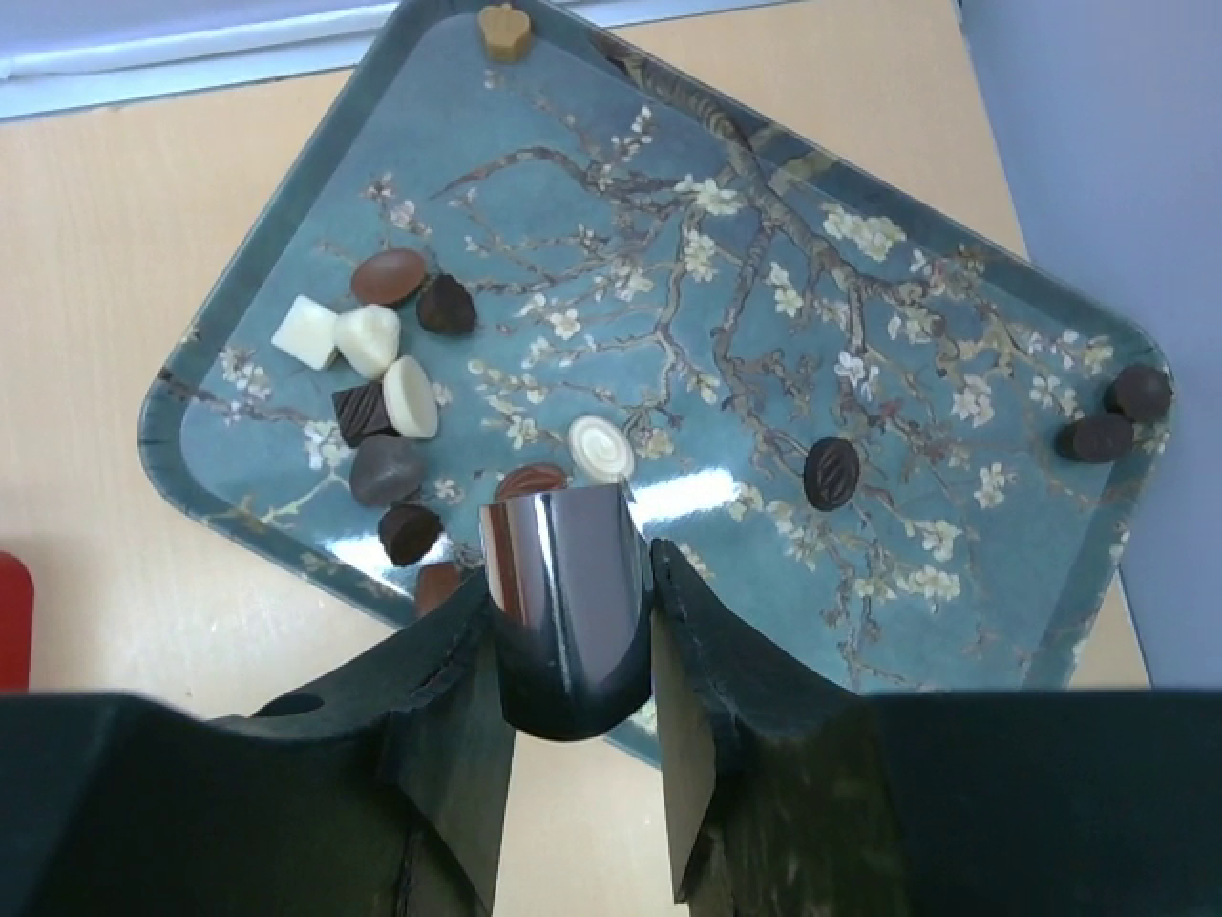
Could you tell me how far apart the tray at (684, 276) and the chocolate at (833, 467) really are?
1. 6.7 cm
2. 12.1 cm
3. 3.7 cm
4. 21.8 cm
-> 2.
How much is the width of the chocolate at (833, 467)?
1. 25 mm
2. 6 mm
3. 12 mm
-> 1.
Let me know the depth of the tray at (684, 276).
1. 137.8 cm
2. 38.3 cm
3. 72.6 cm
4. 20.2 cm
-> 2.
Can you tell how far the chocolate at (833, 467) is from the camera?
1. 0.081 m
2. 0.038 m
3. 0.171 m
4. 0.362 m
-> 4.
